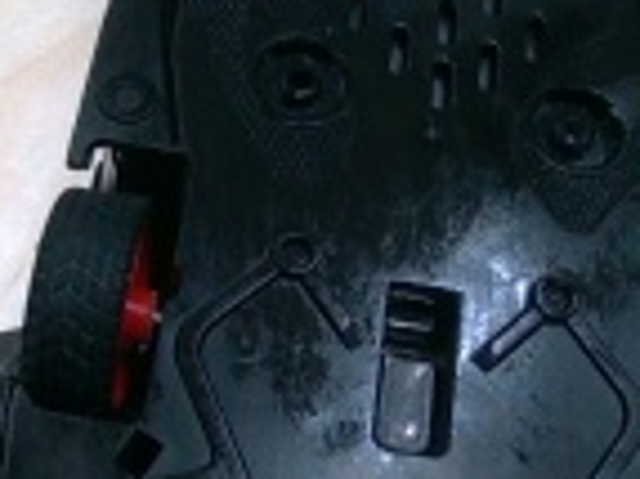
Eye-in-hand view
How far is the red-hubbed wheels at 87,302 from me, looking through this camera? 7.3 cm
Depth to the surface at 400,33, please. 8.7 cm
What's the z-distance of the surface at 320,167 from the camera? 8.1 cm
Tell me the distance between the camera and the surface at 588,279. 7.9 cm
